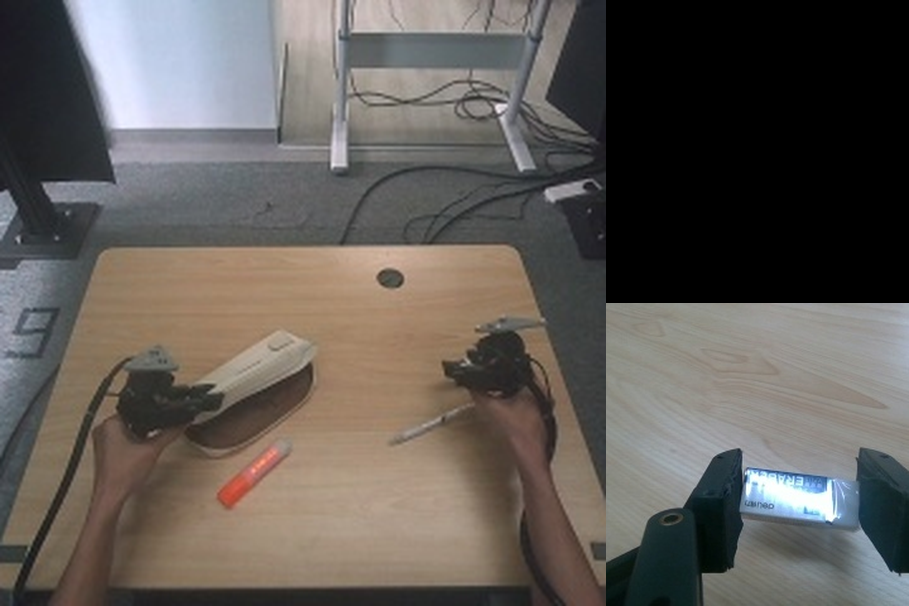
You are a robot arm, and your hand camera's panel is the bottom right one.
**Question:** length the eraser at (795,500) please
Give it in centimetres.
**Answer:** It's 3.8 centimetres long.

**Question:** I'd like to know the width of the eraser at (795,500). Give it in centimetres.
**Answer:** 1.6 centimetres or so.

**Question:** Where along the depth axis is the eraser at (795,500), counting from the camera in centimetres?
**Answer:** About 8.7 centimetres from the camera.

